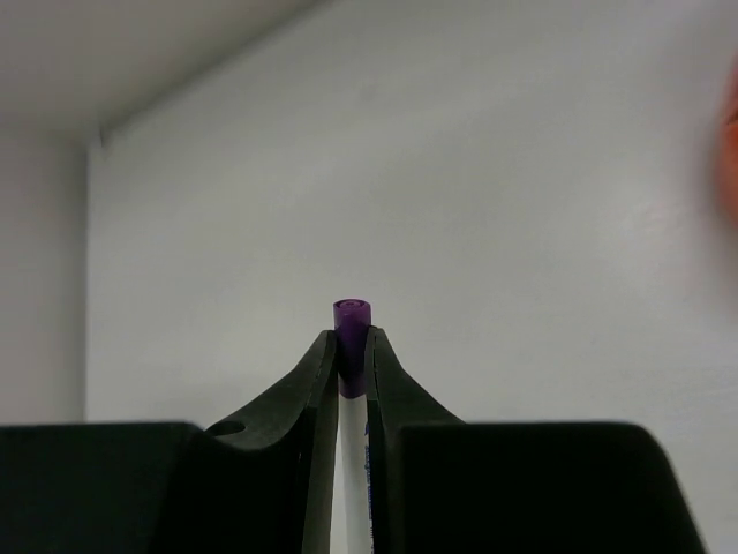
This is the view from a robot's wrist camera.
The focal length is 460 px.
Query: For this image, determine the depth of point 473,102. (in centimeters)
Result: 37.2
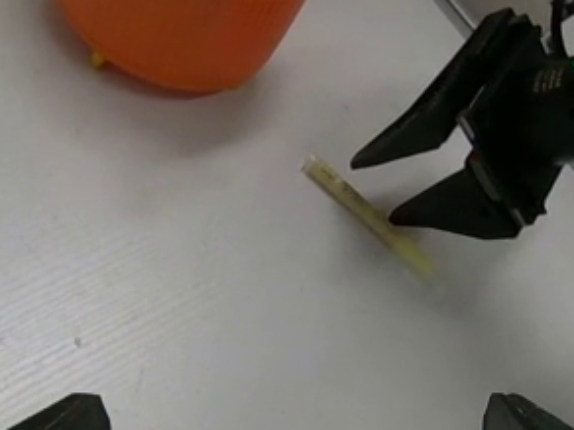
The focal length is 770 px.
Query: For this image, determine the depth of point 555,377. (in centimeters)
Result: 49.4
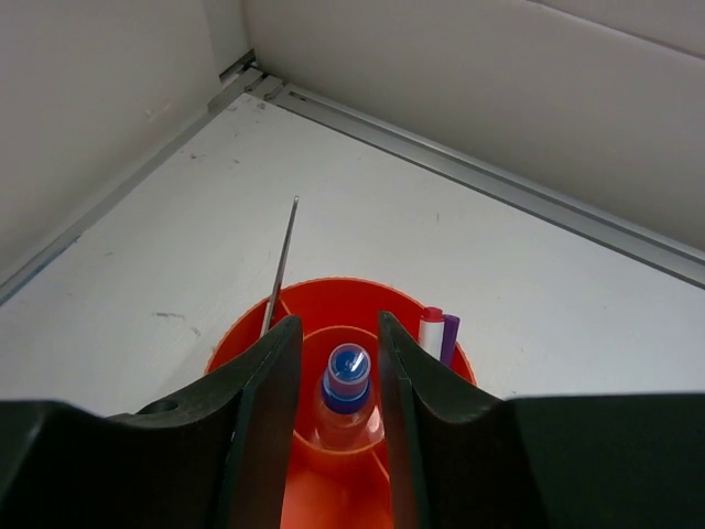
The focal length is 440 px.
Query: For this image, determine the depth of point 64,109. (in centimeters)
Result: 36.2
